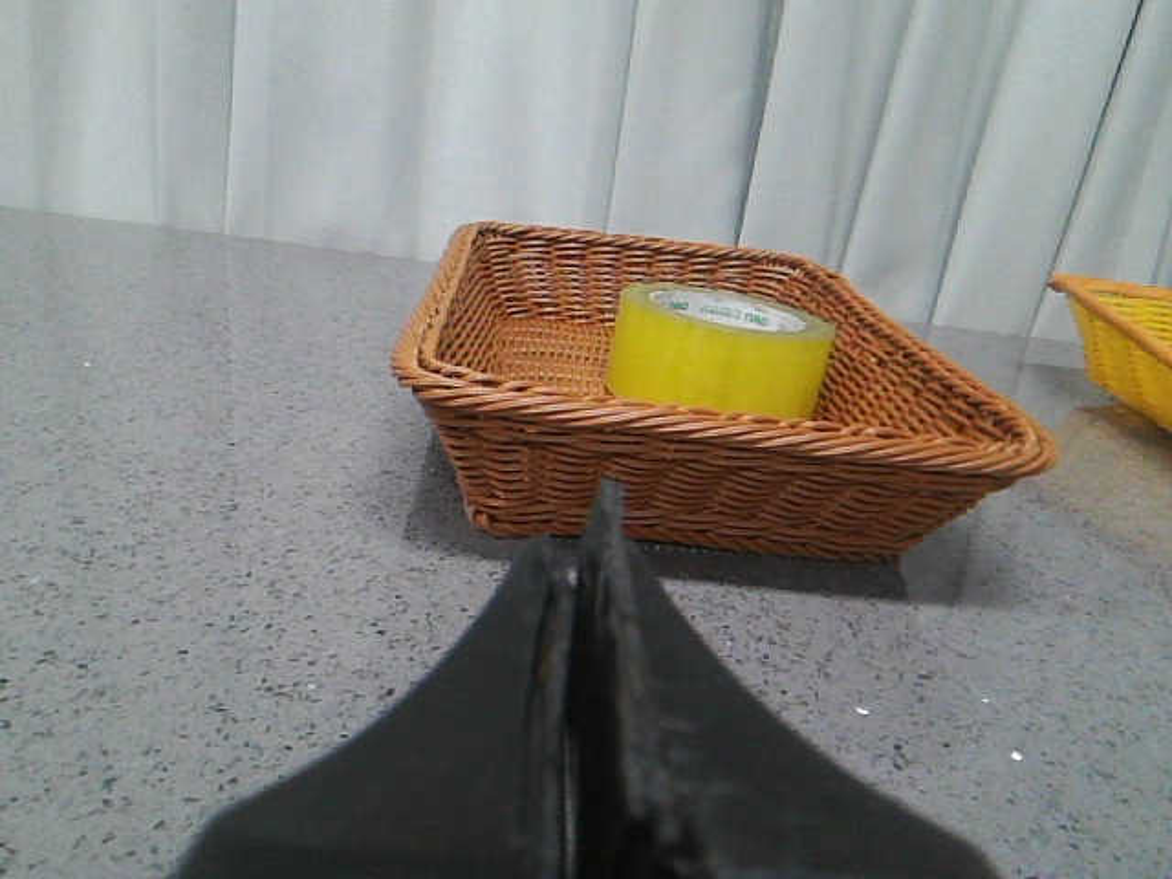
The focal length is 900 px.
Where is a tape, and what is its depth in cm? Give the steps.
Location: (689, 347)
Edges: (613, 336), (826, 364)
Size in the image = sqrt((826 - 613)**2 + (364 - 336)**2) = 215 px
Physical size ~ 10.5 cm
Depth = focal length * physical size / size in the image = 900 * 10.5 / 215 = 44.0 cm
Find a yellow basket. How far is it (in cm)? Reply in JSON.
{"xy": [1125, 319], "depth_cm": 57.0}
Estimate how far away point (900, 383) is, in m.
0.43
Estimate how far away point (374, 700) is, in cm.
24.5
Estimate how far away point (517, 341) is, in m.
0.55
